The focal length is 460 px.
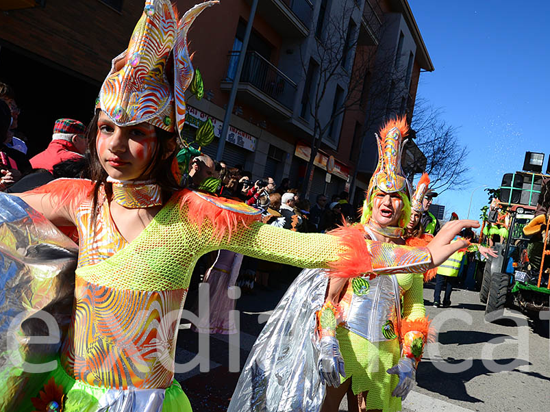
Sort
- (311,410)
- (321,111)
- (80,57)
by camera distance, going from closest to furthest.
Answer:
(311,410)
(80,57)
(321,111)

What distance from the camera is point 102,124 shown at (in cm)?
151

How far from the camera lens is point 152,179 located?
157 centimetres

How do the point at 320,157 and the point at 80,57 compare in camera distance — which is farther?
the point at 320,157

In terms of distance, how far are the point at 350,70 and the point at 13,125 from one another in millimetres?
17495

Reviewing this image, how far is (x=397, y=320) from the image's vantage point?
2754mm

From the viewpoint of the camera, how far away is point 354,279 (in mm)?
2707

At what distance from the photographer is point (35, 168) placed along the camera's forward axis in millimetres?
3414

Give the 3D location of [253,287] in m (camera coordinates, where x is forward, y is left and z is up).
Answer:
(8.10, 0.37, -1.44)

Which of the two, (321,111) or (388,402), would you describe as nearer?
(388,402)

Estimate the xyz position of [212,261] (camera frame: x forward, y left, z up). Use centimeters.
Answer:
(575, 78, -70)

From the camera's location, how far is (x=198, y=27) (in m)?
12.3

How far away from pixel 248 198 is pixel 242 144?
749 centimetres

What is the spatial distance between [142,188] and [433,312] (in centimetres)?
844

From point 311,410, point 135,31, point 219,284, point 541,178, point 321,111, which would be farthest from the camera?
point 321,111

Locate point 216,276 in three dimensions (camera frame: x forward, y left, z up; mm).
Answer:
(5518, 703, -847)

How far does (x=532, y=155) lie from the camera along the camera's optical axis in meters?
13.0

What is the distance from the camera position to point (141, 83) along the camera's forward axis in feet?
4.83

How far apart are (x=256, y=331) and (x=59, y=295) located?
4200 millimetres

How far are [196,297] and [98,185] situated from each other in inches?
175

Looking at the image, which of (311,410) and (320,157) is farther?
(320,157)

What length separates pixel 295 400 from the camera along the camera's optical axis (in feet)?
8.89

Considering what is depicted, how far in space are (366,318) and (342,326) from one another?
0.15 m
